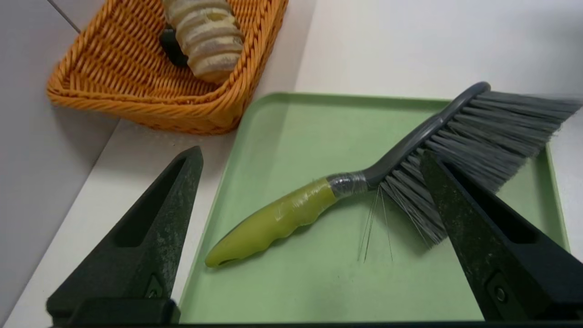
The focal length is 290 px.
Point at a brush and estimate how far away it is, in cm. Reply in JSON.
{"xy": [493, 129], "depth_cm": 20.8}
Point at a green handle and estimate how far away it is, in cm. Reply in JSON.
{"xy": [294, 211], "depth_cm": 23.1}
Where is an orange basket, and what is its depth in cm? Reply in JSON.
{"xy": [116, 78], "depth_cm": 31.4}
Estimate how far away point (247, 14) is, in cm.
38.7
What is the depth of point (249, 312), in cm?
22.7
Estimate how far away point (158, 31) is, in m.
0.357
